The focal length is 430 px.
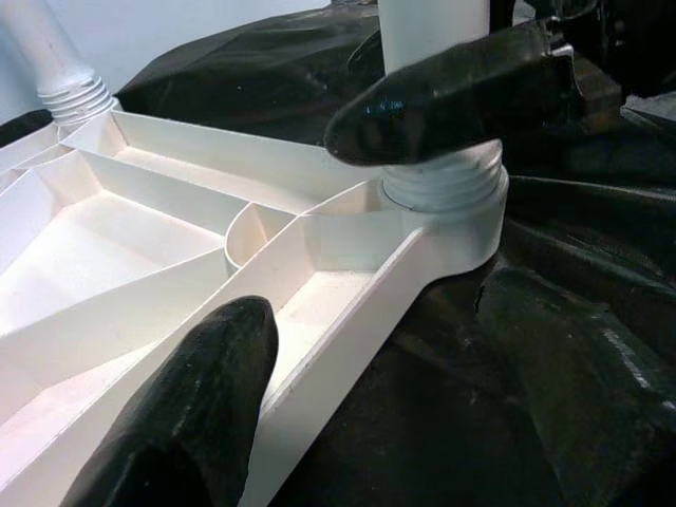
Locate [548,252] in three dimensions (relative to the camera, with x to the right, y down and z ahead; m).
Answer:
(0.086, -0.001, 0.183)

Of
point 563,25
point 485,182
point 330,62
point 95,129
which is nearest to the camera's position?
point 563,25

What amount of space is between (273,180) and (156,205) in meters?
0.069

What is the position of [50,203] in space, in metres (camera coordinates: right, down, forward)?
(-0.183, -0.032, 0.267)

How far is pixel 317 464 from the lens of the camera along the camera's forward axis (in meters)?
0.136

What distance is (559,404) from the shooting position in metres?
0.074

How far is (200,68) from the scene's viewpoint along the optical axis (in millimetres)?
404

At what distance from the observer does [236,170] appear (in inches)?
10.74

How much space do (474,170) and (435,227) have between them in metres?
0.027

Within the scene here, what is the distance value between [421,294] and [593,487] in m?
0.115

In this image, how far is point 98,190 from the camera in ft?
0.922

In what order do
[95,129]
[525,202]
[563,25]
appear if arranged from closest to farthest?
[563,25] → [525,202] → [95,129]

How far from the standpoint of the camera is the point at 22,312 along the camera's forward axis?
20.1cm

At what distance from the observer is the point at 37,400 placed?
0.536ft

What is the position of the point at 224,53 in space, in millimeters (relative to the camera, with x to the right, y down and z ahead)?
(-118, -198, 423)

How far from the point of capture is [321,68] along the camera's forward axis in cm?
36.1

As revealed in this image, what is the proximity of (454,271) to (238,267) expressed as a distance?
8.9 cm

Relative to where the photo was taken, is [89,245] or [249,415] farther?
[89,245]

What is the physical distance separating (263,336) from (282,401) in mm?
37

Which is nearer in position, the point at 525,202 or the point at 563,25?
the point at 563,25

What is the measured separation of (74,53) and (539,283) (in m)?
0.353

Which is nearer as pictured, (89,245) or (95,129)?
(89,245)

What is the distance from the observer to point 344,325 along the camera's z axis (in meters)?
0.137
